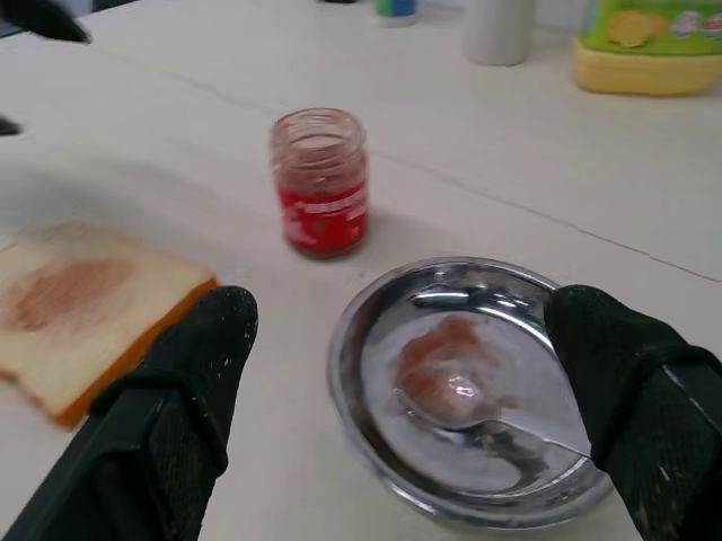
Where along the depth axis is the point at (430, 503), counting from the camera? 17.5 cm
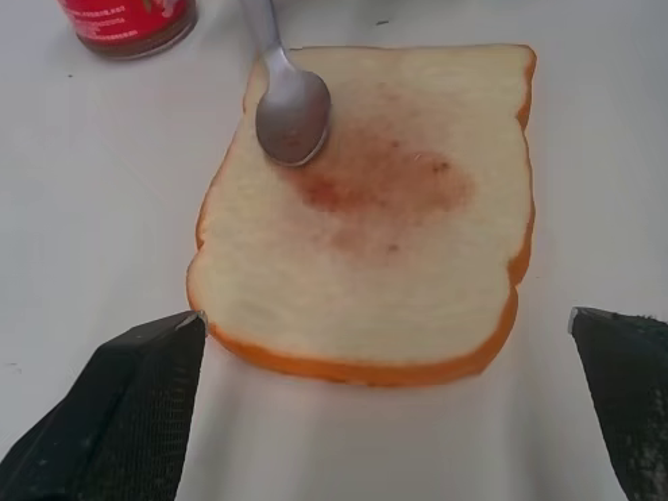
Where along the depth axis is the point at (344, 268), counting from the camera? 14.9 cm
